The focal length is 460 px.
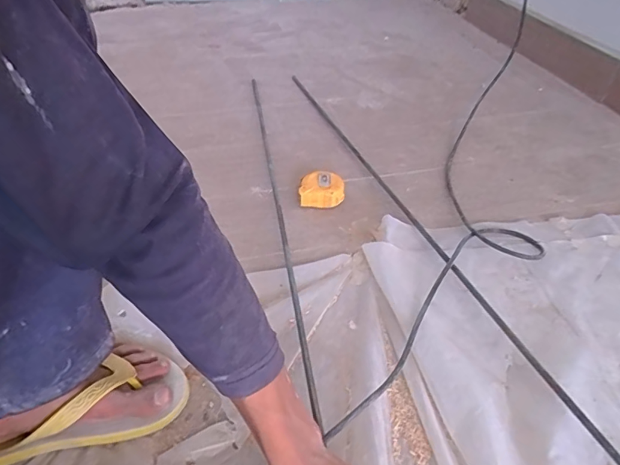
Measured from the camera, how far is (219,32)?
1314 millimetres

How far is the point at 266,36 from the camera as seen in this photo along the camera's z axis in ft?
4.14

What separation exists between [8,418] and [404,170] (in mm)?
629

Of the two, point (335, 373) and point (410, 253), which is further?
point (410, 253)

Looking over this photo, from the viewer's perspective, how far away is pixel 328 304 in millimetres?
567

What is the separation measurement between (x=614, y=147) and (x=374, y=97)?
0.47m

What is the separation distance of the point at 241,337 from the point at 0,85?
20.1cm

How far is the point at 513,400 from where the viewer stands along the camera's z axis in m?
0.48

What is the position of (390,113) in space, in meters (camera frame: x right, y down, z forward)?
(0.166, -0.245, 0.956)

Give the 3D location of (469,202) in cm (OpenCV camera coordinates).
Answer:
(25.9, -4.9, 75.8)

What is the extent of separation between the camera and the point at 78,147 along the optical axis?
0.782 feet

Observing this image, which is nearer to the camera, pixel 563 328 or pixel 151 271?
pixel 151 271

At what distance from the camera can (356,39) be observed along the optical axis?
1210 millimetres

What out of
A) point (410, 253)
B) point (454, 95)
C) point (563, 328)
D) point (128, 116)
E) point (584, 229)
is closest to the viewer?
point (128, 116)

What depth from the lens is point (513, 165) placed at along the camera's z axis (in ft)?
2.70

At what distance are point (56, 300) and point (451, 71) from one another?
1.01 m

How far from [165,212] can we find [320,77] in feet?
2.84

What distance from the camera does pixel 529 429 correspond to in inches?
17.72

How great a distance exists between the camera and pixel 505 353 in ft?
1.72

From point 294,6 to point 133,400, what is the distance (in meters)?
1.37

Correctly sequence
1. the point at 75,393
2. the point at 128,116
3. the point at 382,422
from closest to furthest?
the point at 128,116 < the point at 75,393 < the point at 382,422

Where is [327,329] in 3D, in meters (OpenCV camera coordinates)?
(0.020, 0.114, 0.543)
